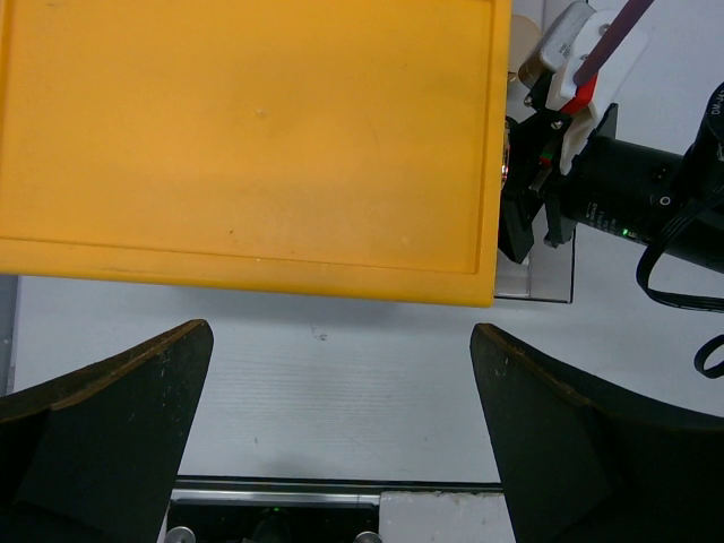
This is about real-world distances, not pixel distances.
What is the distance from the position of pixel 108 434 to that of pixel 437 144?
17.5 centimetres

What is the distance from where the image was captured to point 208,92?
0.199 meters

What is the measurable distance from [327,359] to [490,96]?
293 millimetres

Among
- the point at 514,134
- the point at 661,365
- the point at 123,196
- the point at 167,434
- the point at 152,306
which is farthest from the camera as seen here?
the point at 661,365

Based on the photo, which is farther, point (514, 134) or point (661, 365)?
point (661, 365)

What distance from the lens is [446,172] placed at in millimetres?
207

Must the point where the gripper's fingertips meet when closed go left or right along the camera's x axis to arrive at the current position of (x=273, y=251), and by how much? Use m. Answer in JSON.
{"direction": "left", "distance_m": 0.033}

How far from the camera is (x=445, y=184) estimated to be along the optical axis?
206 millimetres

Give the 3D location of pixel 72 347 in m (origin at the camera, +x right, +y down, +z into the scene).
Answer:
(-0.271, 0.066, 0.416)

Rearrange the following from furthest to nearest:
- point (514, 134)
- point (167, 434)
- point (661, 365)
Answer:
point (661, 365)
point (514, 134)
point (167, 434)

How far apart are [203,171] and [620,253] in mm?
426

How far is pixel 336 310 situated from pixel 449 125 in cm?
25.6

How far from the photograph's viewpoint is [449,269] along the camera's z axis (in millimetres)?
205

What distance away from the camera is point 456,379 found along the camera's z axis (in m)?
0.440

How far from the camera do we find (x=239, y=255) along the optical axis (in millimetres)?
199

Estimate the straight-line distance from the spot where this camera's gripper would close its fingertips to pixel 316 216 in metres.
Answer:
0.071

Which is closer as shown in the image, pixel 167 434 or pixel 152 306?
pixel 167 434

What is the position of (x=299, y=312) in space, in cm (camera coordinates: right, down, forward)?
(-5.7, 3.3, 43.0)

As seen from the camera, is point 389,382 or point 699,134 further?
point 389,382

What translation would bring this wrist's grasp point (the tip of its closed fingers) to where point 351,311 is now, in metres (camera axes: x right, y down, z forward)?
(-0.001, 0.015, 0.284)

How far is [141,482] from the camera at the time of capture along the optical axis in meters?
0.102

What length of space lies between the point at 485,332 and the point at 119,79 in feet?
0.622

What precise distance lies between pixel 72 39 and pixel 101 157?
0.177 ft

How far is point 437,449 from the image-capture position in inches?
17.21

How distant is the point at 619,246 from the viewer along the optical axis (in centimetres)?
45.3

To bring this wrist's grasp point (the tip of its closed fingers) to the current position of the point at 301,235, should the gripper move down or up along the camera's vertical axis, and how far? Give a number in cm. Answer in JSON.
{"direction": "up", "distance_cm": 3.6}

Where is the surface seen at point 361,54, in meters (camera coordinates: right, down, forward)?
(0.001, -0.104, 0.205)
